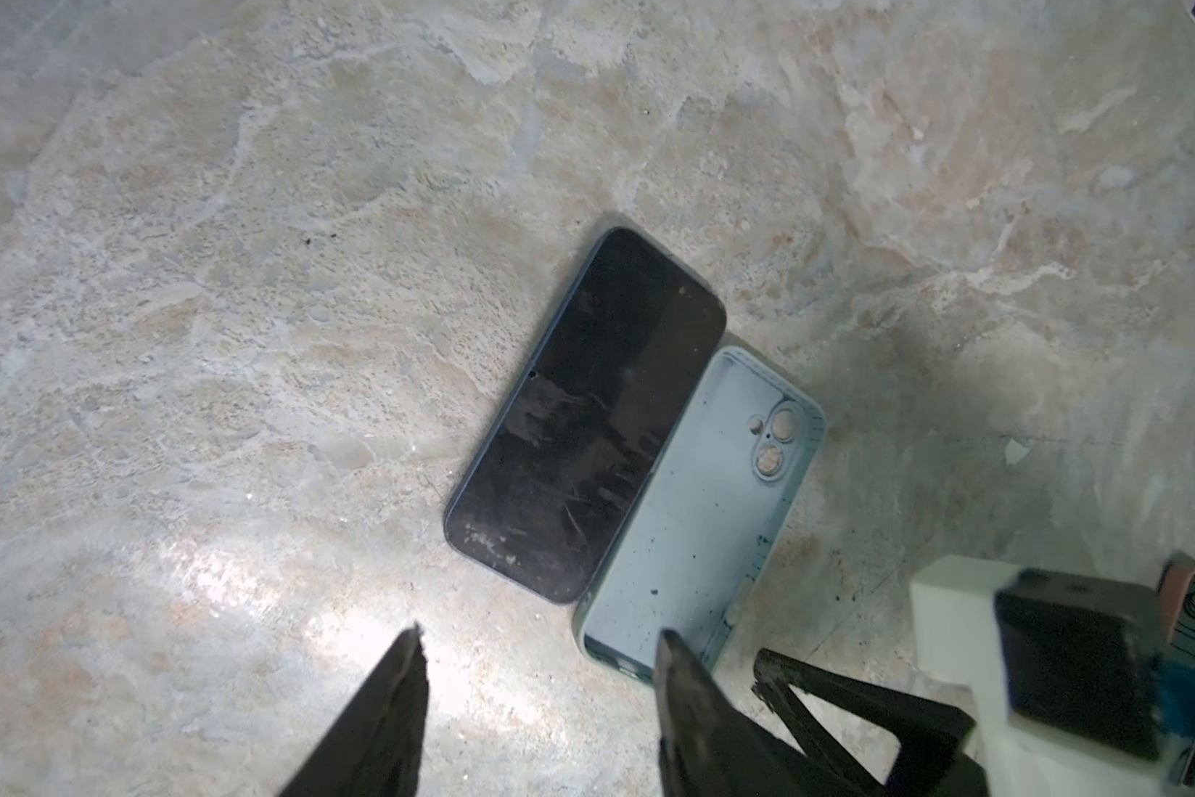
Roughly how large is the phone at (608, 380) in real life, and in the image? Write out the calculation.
Real size ≈ 14.7 cm
Opposite edges: (502, 574), (674, 261)
Size in the image = √((674 - 502)² + (574 - 261)²) = 357 px
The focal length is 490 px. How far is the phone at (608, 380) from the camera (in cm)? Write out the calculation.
Depth = focal length × real size / size in the image = 490 × 14.7 / 357 = 20.2 cm
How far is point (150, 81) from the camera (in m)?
0.169
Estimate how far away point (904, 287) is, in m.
0.268
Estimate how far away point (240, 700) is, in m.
0.185
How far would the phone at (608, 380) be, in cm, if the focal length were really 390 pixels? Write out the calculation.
Depth = focal length × real size / size in the image = 390 × 14.7 / 357 = 16.1 cm
